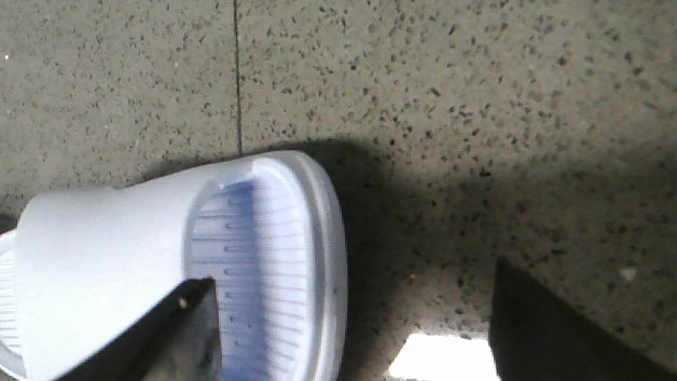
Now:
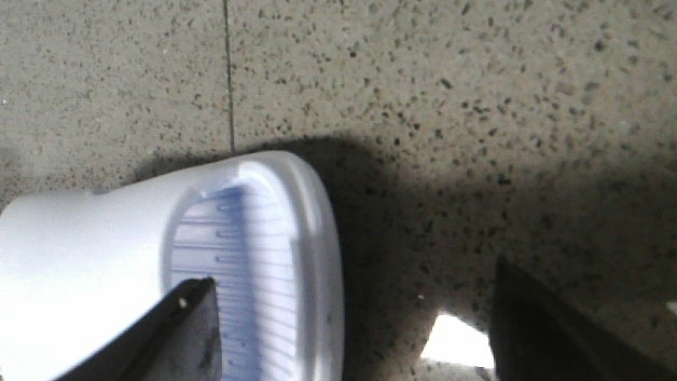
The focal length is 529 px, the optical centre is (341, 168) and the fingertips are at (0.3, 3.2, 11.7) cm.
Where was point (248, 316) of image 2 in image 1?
[255, 299]
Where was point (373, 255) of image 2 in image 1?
[370, 241]
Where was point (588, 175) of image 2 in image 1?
[554, 166]
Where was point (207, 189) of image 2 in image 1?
[225, 182]
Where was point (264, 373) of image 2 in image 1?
[270, 350]
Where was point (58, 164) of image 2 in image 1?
[63, 169]
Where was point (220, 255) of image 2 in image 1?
[229, 245]
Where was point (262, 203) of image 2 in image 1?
[272, 195]
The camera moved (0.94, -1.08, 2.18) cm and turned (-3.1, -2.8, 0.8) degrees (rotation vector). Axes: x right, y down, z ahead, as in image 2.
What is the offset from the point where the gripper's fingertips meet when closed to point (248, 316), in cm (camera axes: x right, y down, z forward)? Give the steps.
In image 1: (255, 299)
Lens distortion: small
Without the rotation = (255, 299) rotated by (3.1, 2.8, -0.8) degrees = (284, 269)
Parallax in y = 269 - 316 = -47 px
Pixels from centre = 269 - 168 = 101 px
Depth = (focal length * move down - pixels from centre * move ahead) / parallax = (529 * (-1.08) - 101 * 2.18) / (-47) = (-571.32 - 220.18) / (-47) = -791.5 / (-47) = 16.8 cm
Right of the camera = (x - centre x) * depth / focal length = (248 - 341) * 16.8 / 529 = -3.0 cm
Down from the camera = (y - centre y) * depth / focal length = (316 - 168) * 16.8 / 529 = 4.7 cm
Offset = (right, down, depth) - fingertips = (-3.0, 4.7, 16.8) - (0.3, 3.2, 11.7) = (-3.3, 1.5, 5.1) cm
Between the fingers? no
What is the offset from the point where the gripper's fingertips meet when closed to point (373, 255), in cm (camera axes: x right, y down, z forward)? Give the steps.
In image 1: (370, 241)
Lens distortion: small
Without the rotation = (370, 241) rotated by (3.1, 2.8, -0.8) degrees = (397, 212)
Parallax in y = 212 - 255 = -43 px
Pixels from centre = 212 - 168 = 44 px
Depth = (focal length * move down - pixels from centre * move ahead) / parallax = (529 * (-1.08) - 44 * 2.18) / (-43) = (-571.32 - 95.92) / (-43) = -667.24 / (-43) = 15.5 cm
Right of the camera = (x - centre x) * depth / focal length = (373 - 341) * 15.5 / 529 = 0.9 cm
Down from the camera = (y - centre y) * depth / focal length = (255 - 168) * 15.5 / 529 = 2.5 cm
Offset = (right, down, depth) - fingertips = (0.9, 2.5, 15.5) - (0.3, 3.2, 11.7) = (0.6, -0.7, 3.8) cm
Between the fingers? no
